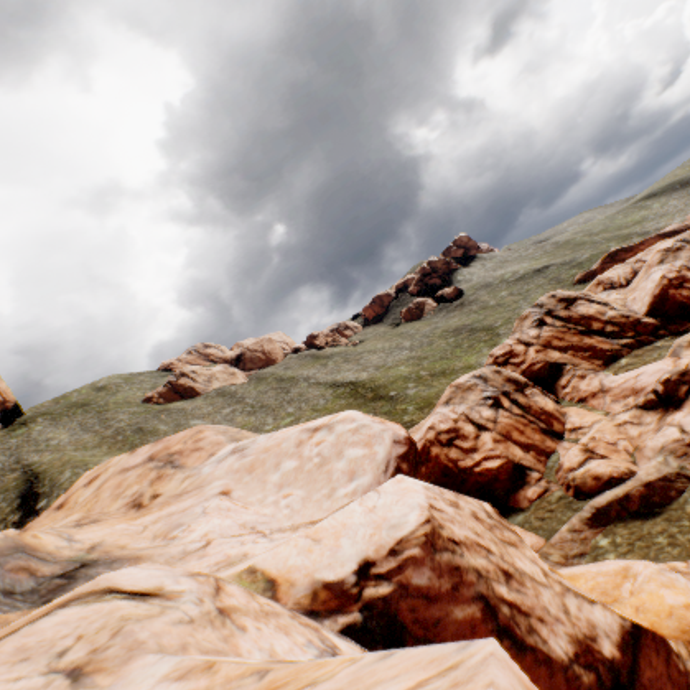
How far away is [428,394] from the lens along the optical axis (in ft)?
201

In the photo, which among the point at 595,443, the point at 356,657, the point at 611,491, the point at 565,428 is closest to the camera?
the point at 356,657

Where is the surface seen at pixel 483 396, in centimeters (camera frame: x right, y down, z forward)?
(1120, 414, 4185)

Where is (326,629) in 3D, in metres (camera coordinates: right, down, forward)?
(-0.29, 5.09, 9.53)

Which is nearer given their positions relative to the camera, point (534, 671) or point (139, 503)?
point (534, 671)

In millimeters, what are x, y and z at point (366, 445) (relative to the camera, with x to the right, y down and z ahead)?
(827, 3641, 19073)

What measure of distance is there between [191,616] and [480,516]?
346 inches

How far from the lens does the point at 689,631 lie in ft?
50.6

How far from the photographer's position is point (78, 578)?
14098mm

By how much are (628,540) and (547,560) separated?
4393 millimetres

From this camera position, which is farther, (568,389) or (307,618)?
(568,389)

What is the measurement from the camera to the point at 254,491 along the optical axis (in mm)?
19201

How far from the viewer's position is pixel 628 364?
4620 cm

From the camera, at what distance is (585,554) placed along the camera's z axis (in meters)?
28.5

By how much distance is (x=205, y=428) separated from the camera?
2583 centimetres

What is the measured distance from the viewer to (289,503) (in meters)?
18.0

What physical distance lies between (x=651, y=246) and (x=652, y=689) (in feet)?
240

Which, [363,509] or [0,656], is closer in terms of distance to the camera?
[0,656]

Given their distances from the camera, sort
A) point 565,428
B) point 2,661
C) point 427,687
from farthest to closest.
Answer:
point 565,428 → point 2,661 → point 427,687

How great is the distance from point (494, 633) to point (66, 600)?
7868 mm

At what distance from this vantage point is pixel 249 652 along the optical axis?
7.45 meters

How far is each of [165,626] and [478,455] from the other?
32693mm

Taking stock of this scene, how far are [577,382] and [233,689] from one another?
46172 mm
